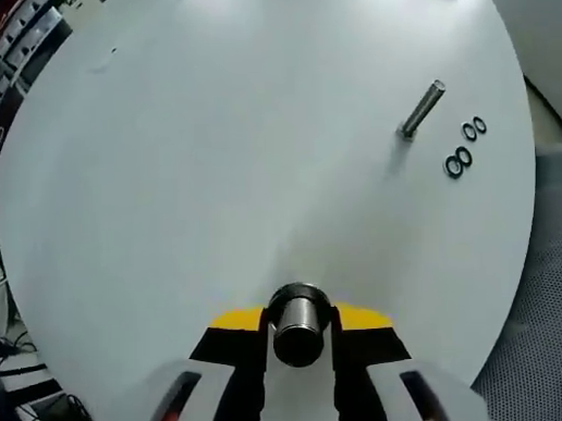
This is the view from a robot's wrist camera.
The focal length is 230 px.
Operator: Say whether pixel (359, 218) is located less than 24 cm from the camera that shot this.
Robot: Yes
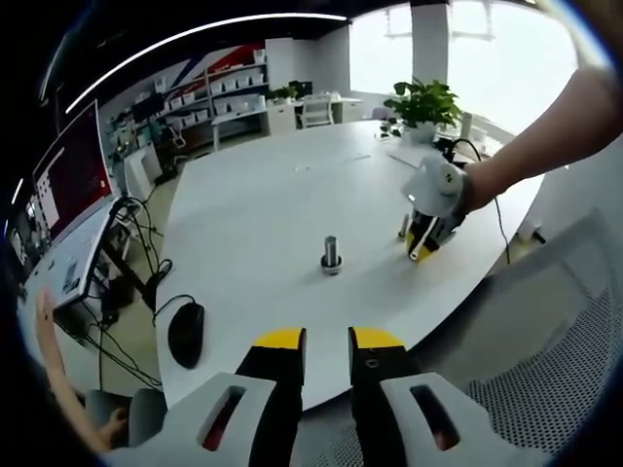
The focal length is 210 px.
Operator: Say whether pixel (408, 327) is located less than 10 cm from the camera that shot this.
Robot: No
